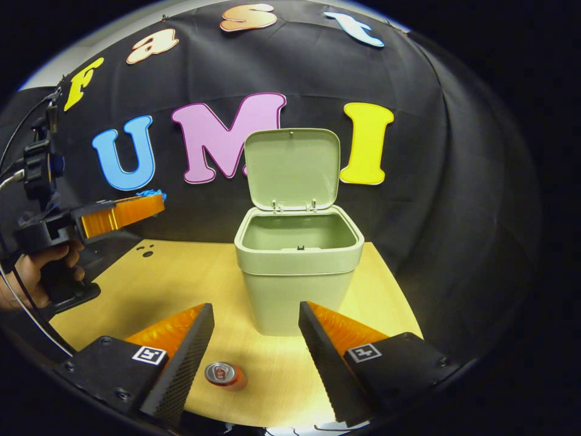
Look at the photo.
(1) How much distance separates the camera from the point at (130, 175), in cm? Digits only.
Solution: 55.1
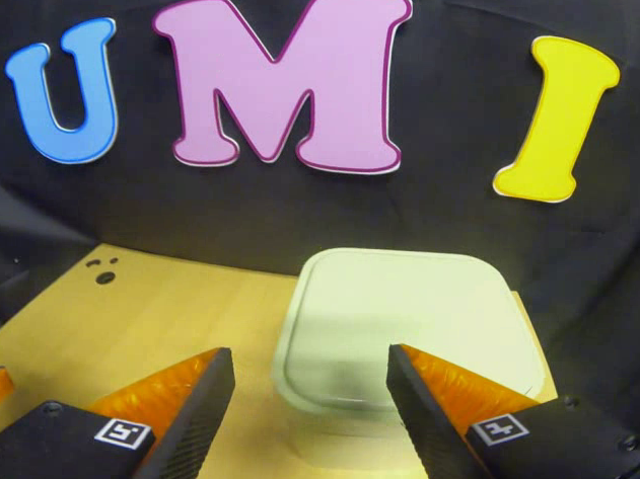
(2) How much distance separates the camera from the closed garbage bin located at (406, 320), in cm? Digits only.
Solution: 26.2
